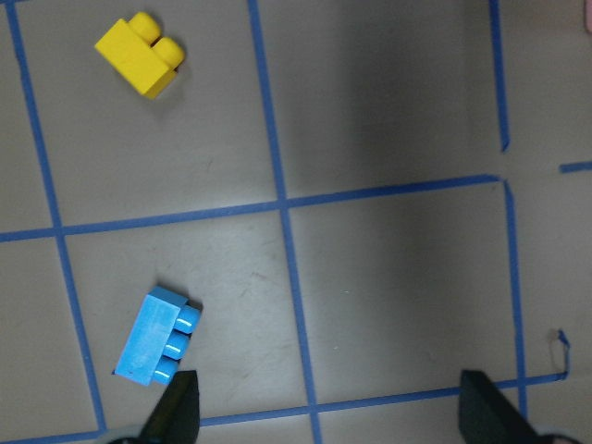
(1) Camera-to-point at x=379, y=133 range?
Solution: about 445 mm
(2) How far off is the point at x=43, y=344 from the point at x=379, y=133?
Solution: about 430 mm
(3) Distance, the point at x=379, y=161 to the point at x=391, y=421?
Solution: about 296 mm
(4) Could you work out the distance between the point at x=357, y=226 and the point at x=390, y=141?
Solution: about 94 mm
